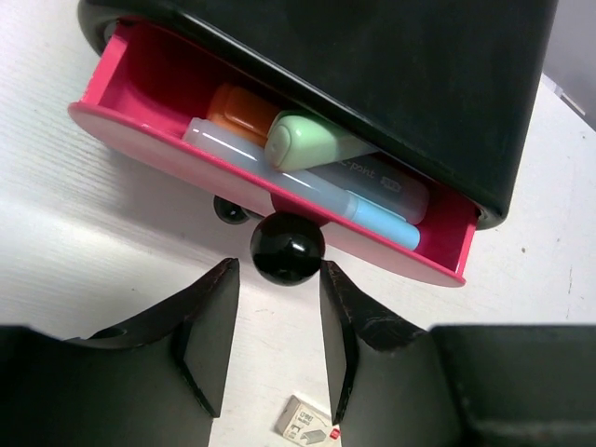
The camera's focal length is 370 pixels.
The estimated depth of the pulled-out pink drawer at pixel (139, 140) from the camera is 12.5 centimetres.
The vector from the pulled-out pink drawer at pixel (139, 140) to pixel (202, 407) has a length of 8.7 centimetres.
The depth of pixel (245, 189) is 14.4 centimetres.
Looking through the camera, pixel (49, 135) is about 24.4 centimetres away.
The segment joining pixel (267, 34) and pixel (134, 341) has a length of 9.7 centimetres.
